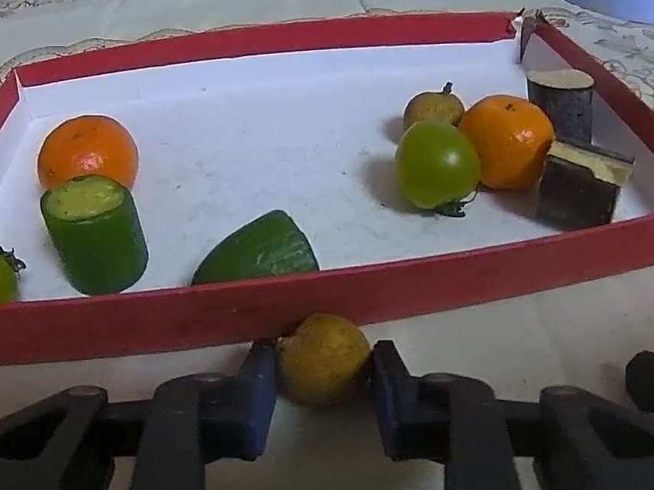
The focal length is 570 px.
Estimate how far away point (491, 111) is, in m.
0.226
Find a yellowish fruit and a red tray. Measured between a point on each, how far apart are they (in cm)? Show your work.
Yellowish fruit: at (324, 361), depth ≈ 14.3 cm
Red tray: at (162, 323), depth ≈ 15.9 cm
Gap across the image ≈ 4.8 cm
Depth gap = 15.9 - 14.3 = 1.6 cm
Total distance = √(gap across the image² + depth gap²) = √(4.8² + 1.6²) = 5.1 cm
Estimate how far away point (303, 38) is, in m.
0.304
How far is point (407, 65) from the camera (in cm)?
32.0
